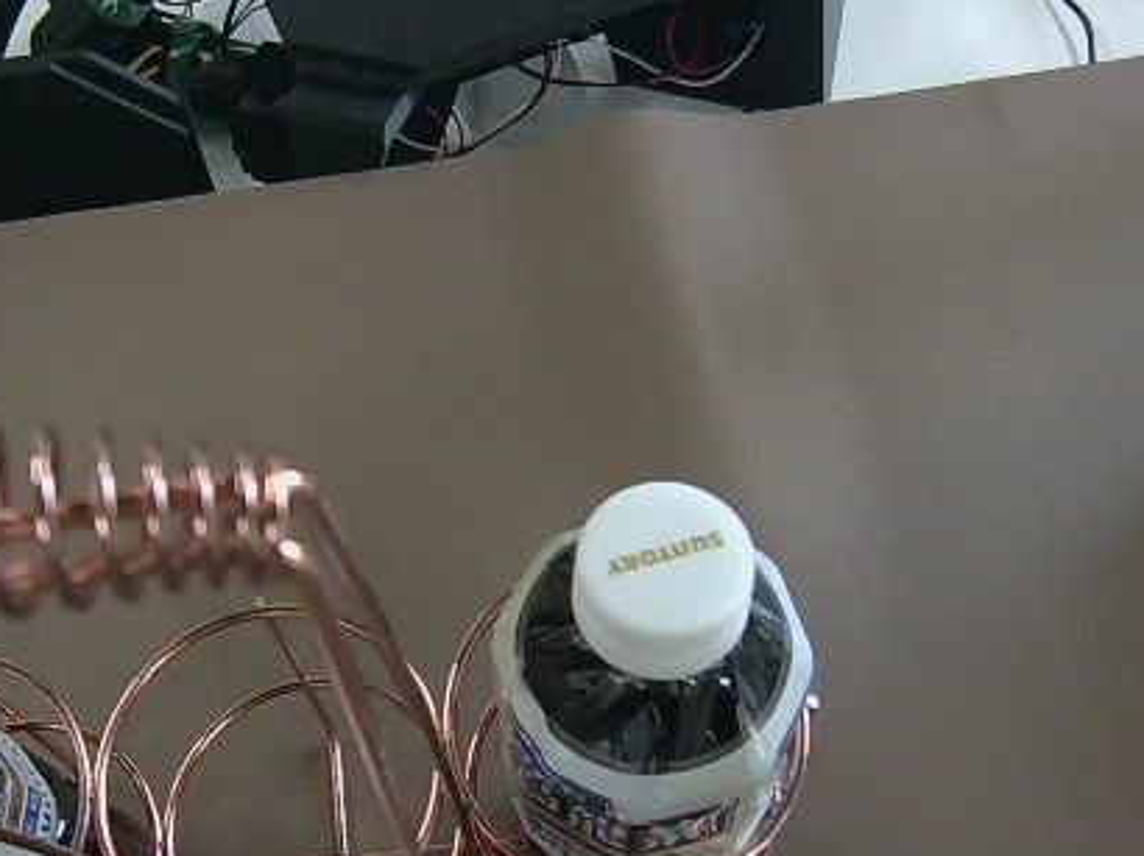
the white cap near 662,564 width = 30 mm
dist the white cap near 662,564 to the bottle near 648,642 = 13 mm
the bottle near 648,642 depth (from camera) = 220 mm
